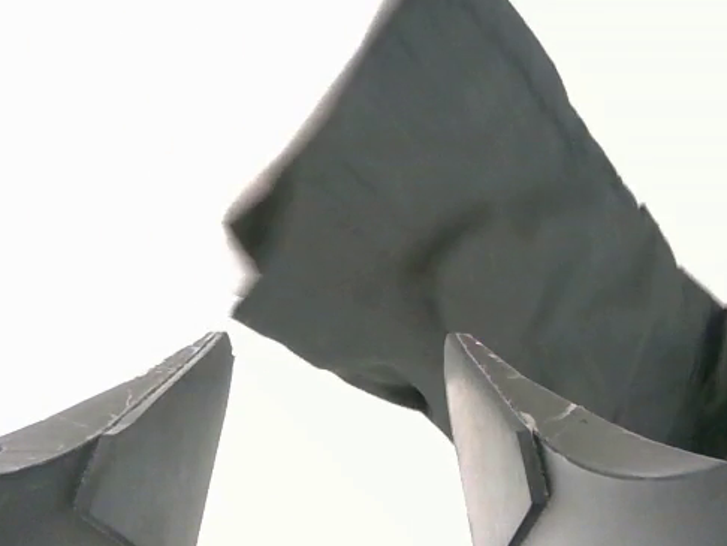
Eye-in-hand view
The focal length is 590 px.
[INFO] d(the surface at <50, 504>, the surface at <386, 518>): 37 centimeters
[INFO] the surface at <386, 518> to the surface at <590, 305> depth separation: 8 centimeters
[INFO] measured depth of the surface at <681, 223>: 51 centimeters
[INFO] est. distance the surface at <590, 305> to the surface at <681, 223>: 26 centimeters
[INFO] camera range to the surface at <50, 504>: 6 centimeters
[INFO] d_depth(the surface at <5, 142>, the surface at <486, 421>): 12 centimeters
